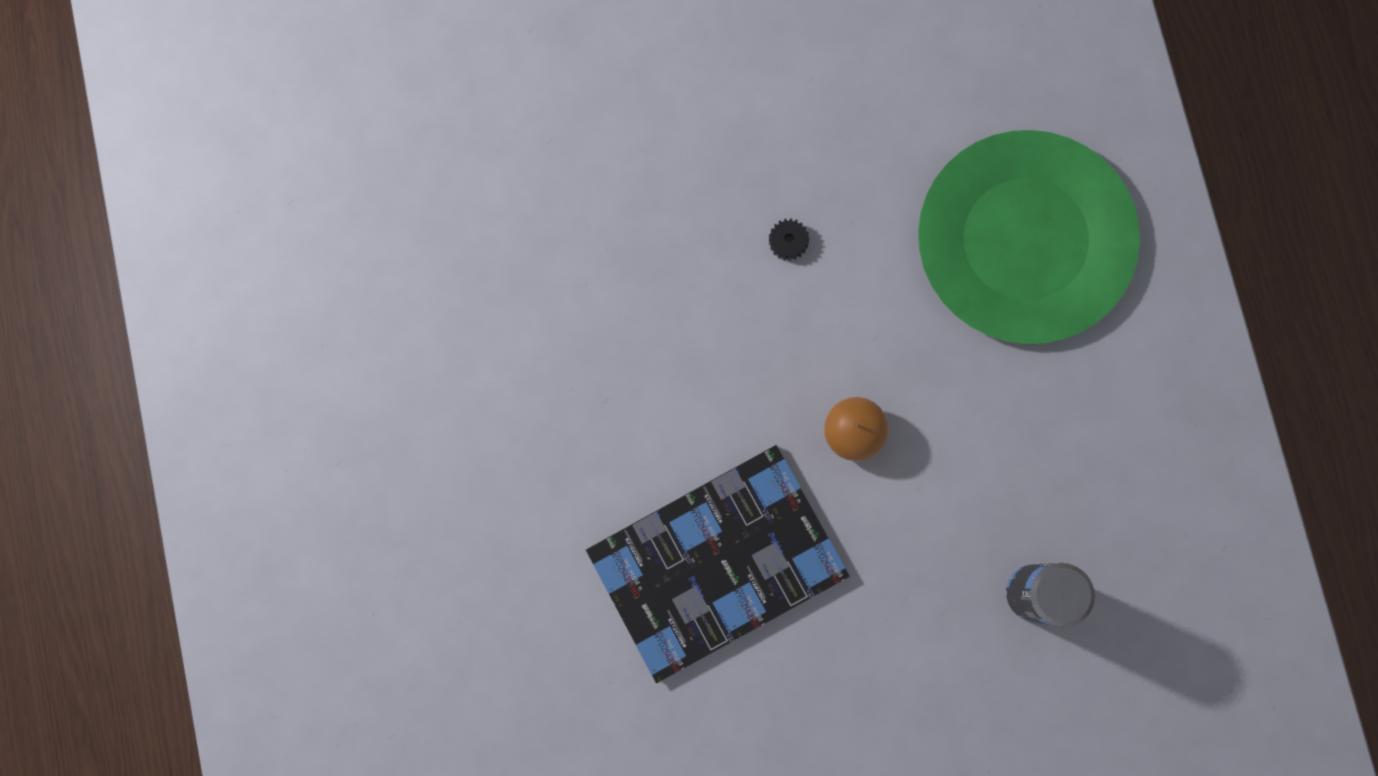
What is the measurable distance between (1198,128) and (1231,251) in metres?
0.195

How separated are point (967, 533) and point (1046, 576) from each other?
0.147 meters

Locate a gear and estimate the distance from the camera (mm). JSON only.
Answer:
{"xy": [788, 231], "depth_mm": 1350}

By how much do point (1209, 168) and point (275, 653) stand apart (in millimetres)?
1533

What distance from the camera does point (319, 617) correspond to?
1342mm

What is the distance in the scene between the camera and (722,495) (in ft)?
4.336

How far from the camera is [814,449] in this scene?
1336 millimetres

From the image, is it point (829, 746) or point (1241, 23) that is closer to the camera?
point (829, 746)

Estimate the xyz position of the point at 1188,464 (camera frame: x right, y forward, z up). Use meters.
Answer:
(0.466, 1.315, -0.071)

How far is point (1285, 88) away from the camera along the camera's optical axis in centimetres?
213.7

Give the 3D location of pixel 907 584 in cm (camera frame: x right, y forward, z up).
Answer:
(20.4, 131.5, -18.3)

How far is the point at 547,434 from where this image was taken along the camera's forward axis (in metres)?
1.353

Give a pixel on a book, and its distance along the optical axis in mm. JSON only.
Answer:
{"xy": [717, 563], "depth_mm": 1313}

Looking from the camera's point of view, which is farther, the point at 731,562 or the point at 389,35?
the point at 389,35

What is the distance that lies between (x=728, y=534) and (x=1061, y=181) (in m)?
0.464

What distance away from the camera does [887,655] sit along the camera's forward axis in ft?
4.288

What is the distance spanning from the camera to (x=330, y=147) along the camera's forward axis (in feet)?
4.605

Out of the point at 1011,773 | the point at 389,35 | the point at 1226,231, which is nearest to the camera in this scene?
the point at 1011,773

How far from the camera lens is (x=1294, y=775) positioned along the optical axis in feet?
4.175
